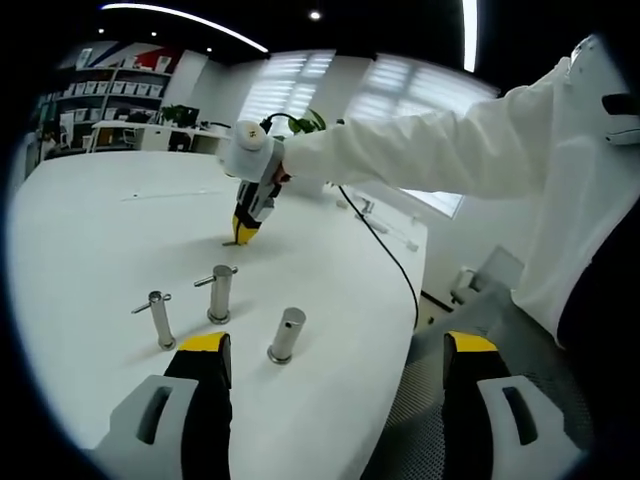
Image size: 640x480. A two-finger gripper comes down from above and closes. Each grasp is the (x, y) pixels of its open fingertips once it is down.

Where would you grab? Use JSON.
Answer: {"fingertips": [[266, 326], [306, 344]]}

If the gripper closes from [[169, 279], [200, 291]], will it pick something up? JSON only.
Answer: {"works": false, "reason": "finger_hits_object"}

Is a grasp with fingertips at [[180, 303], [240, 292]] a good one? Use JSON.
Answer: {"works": true}

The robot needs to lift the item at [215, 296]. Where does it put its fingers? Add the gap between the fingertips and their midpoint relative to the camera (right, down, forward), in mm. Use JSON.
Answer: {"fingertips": [[199, 290], [234, 303]], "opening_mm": 39, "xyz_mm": [-115, 52, 182]}

